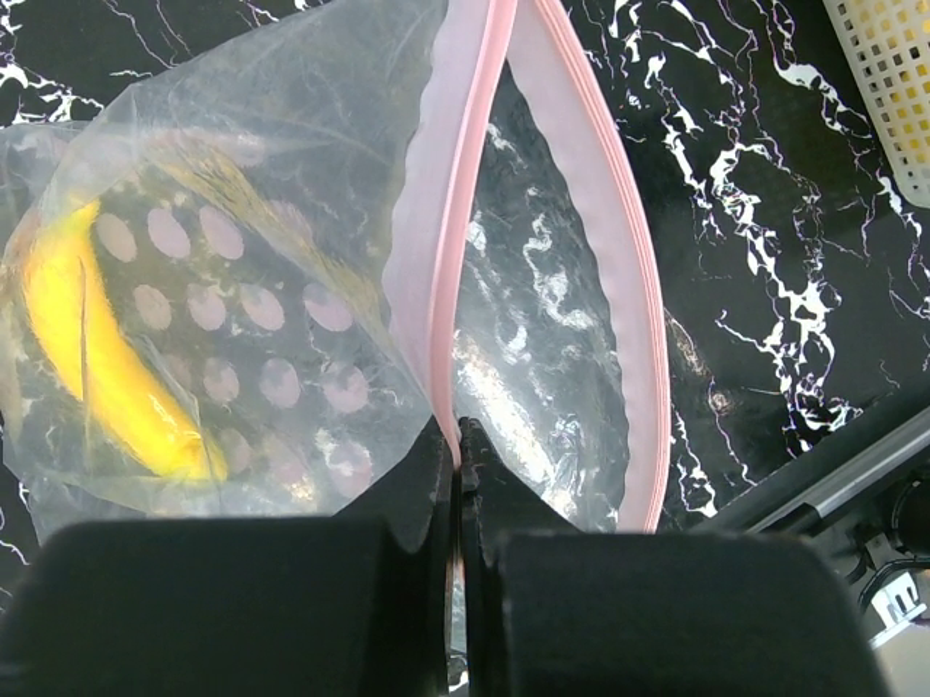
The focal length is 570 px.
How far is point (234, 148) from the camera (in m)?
0.320
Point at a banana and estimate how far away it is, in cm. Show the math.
Location: (98, 366)
Endpoints: (46, 227), (168, 476)
Size in pixels = √((168 − 46)² + (476 − 227)²) = 277 px
Actual size ≈ 15.3 cm
Depth = focal length × actual size / size in pixels = 570 × 15.3 / 277 = 31.5 cm
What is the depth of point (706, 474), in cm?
39.7
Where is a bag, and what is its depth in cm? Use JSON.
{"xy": [243, 253], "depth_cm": 32.6}
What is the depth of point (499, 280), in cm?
35.8
